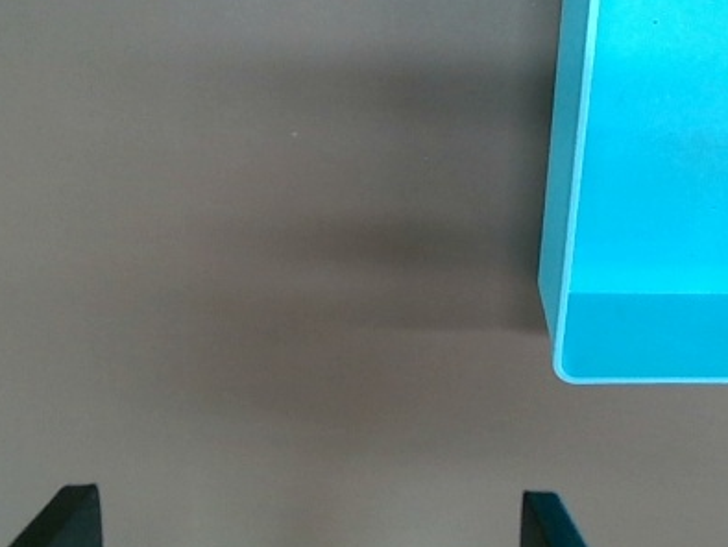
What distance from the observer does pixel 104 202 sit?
1.616 feet

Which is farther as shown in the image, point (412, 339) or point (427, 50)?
point (412, 339)

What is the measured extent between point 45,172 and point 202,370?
18.2cm

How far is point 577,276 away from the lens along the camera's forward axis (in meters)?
0.503

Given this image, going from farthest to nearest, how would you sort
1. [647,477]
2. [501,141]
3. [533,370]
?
1. [647,477]
2. [533,370]
3. [501,141]

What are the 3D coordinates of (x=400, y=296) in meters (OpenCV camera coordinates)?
(0.026, 0.016, 0.515)

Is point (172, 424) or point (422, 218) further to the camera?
point (172, 424)

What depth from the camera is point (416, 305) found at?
517 mm

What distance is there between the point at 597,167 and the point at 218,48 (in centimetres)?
25.8

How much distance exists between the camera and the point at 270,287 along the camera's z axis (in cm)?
51.4

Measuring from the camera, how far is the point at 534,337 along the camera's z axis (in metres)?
0.524

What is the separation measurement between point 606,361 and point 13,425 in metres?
0.455

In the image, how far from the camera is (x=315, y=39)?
0.443 m

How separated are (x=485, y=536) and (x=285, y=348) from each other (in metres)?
0.239

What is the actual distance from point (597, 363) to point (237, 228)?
0.252 metres

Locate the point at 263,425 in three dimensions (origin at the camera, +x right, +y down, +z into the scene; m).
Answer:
(-0.079, 0.119, 0.565)

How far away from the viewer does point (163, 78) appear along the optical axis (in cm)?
45.6

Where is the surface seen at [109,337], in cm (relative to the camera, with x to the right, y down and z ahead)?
(-19.0, 4.8, 53.7)

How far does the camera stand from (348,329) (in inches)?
20.74

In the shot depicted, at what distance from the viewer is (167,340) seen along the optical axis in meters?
0.536

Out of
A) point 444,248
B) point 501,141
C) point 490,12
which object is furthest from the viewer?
point 444,248

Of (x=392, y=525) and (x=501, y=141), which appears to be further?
(x=392, y=525)

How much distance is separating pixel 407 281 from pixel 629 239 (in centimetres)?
15.6
